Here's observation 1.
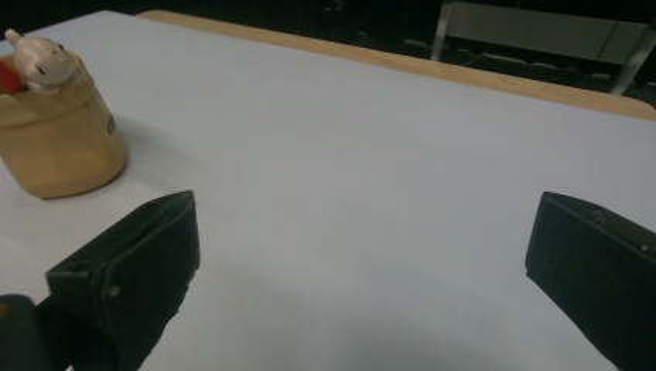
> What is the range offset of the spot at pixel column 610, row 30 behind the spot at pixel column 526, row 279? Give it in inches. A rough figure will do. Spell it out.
forty-one inches
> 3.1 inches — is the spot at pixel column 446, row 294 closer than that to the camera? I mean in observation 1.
no
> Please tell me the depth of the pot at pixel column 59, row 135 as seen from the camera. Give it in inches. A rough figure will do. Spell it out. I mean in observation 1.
eight inches
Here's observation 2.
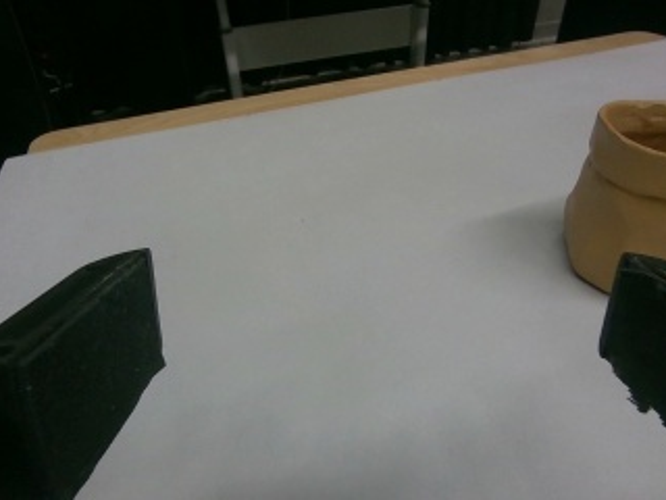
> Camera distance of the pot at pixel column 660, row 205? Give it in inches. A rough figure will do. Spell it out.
seven inches
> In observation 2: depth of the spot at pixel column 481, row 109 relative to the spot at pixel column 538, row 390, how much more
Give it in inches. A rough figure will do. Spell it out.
nine inches
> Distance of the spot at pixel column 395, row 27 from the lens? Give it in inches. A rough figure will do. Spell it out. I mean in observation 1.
sixty-seven inches
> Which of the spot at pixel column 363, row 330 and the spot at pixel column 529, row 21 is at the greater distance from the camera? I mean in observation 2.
the spot at pixel column 529, row 21
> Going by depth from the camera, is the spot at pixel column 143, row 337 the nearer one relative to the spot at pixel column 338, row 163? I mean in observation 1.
yes
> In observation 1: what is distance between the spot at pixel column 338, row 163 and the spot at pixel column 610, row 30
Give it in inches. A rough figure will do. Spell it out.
sixty inches
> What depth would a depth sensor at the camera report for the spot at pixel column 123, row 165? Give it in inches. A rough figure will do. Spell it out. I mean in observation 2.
fourteen inches
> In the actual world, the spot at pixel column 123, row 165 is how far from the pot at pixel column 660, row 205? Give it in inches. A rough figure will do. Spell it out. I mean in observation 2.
fourteen inches
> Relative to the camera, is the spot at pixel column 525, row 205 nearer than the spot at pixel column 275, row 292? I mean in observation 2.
no
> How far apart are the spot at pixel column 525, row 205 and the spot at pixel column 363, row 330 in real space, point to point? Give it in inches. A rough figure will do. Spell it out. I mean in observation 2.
six inches
